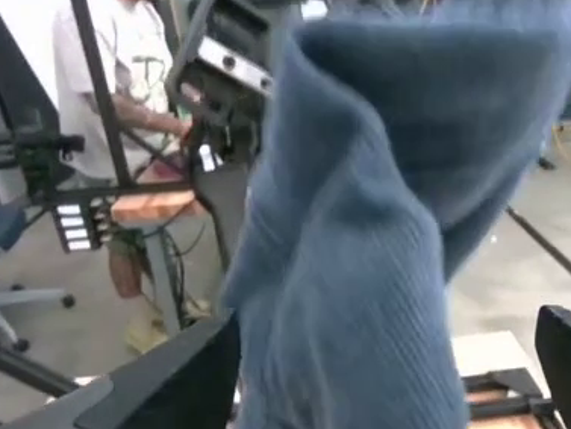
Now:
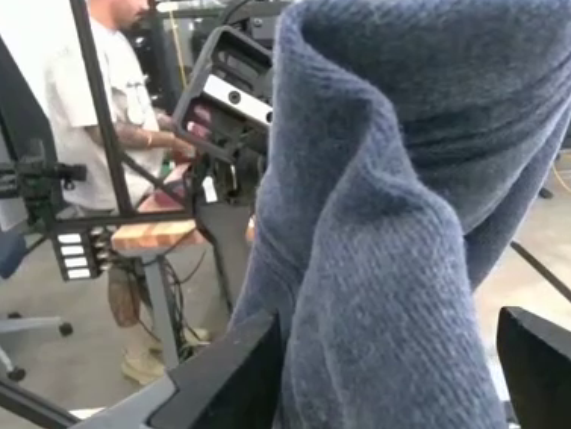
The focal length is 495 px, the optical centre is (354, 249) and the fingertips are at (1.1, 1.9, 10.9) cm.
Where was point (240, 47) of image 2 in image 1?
[235, 10]
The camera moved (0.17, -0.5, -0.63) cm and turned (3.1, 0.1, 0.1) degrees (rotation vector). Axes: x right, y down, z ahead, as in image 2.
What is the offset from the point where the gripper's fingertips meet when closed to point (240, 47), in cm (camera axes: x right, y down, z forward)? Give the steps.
In image 1: (235, 10)
Lens distortion: small
Without the rotation = (235, 10) rotated by (-3.1, -0.1, -0.1) degrees = (237, 42)
Shift in y = 42 − 47 = -5 px, too small to triangulate
Depth by eye ≈ 24.4 cm
Right of the camera = (x − centre x) × depth ÷ focal length = (240 − 354) × 24.4 ÷ 495 = -5.6 cm
Down from the camera = (y − centre y) × depth ÷ focal length = (47 − 249) × 24.4 ÷ 495 = -10.0 cm
Offset = (right, down, depth) − fingertips = (-5.6, -10.0, 24.4) − (1.1, 1.9, 10.9) = (-6.7, -11.9, 13.5) cm
Between the fingers? no
